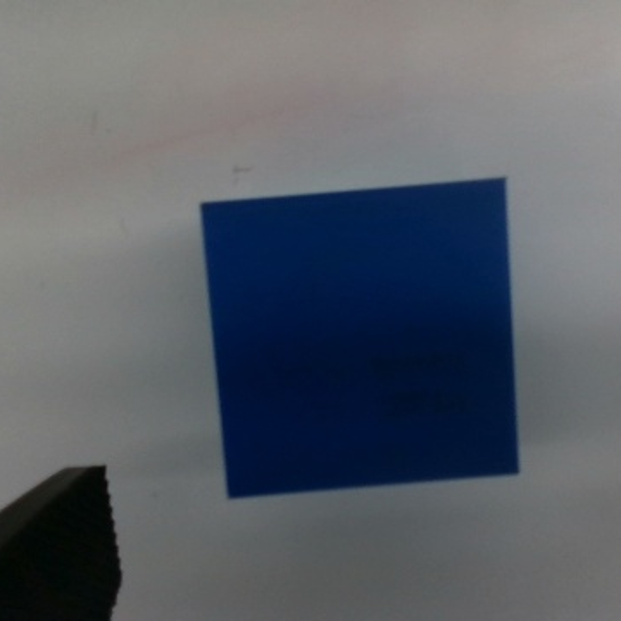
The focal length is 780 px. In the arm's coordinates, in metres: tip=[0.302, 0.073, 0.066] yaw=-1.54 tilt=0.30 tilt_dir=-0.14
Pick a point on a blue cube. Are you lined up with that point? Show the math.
Blue cube: at (363, 337)
Going straight down, the gripper lands at: (395, 496)
Offset right in the image ≈ -0.005 m
Offset up in the image ≈ 0.028 m
Image right, in the arm's axes = (cos(yaw), sin(yaw)) = (cos(-1.54), sin(-1.54)) = (0.031, -1.000)
Image up, in the arm's axes = (-sin(yaw), cos(yaw)) = (1.000, 0.031)
Move = offset right × image right + offset up × image up = -0.005 × (0.031, -1.000) + 0.028 × (1.000, 0.031) = (0.028, 0.006) m
Target = tip + move = (0.302, 0.073) + (0.028, 0.006) = (0.330, 0.079) m
Distance to move = √(0.028² + 0.006²) = 0.029 m
Lined up (within 0.02 m)? 0.029 ≥ 0.02, so no
